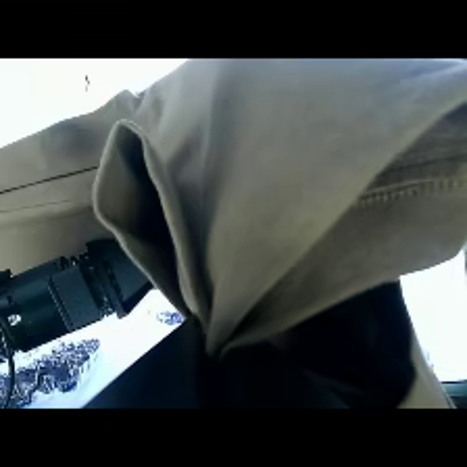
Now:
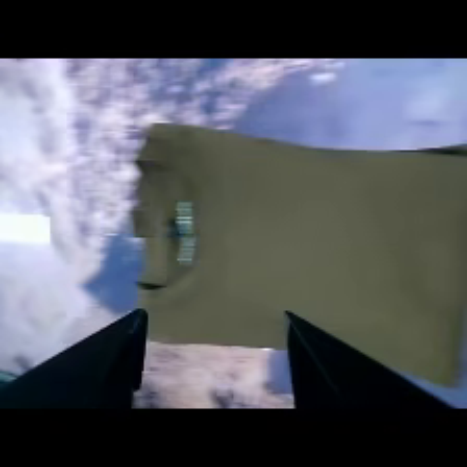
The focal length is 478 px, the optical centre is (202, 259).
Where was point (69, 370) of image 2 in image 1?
on the gripper
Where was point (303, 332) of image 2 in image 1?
on the gripper
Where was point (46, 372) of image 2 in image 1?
on the gripper
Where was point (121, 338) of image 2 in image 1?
on the gripper
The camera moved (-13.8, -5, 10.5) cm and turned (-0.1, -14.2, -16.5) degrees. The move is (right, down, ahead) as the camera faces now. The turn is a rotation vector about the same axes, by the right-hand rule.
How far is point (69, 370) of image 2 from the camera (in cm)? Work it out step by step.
In image 1: it moves with the camera, so can't triangulate
Depth ≈ 11.5 cm
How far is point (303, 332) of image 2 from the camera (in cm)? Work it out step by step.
In image 1: it moves with the camera, so can't triangulate
Depth ≈ 14.4 cm
